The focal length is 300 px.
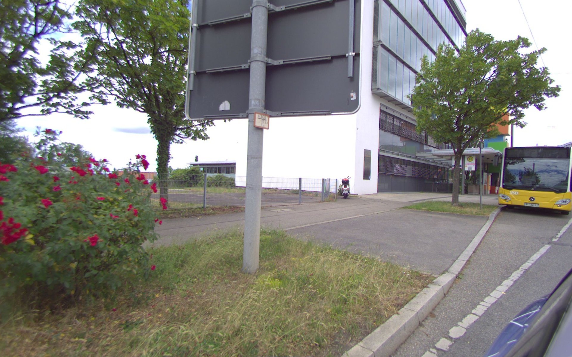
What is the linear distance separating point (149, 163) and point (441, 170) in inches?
1367

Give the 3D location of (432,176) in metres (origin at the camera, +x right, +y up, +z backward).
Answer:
(15.34, -0.12, -30.11)

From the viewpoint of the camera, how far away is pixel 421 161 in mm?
28021

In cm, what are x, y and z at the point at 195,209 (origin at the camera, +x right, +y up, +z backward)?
(-277, -105, -943)

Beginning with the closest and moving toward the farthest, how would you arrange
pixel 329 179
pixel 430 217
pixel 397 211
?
pixel 430 217, pixel 397 211, pixel 329 179

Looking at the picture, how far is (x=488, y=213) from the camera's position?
455 inches

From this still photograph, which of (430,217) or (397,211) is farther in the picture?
(397,211)

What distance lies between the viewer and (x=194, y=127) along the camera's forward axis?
11.1m

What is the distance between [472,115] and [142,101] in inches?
567

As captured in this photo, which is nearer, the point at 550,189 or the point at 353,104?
the point at 353,104

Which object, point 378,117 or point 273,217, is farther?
point 378,117

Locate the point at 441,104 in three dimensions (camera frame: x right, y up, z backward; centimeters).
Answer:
(684, 292, -1271)

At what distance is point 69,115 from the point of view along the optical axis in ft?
26.0

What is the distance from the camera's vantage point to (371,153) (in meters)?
20.5

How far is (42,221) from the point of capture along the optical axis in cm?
220

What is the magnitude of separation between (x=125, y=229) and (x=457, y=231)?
8.36m

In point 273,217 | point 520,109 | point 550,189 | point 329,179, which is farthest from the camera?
point 329,179

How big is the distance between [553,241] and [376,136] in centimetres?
1425

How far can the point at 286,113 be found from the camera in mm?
4171

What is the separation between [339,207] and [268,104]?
8.47m

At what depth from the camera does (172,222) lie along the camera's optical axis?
7.67m

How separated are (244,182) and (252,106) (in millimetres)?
24006

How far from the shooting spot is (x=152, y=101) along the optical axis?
9266 millimetres
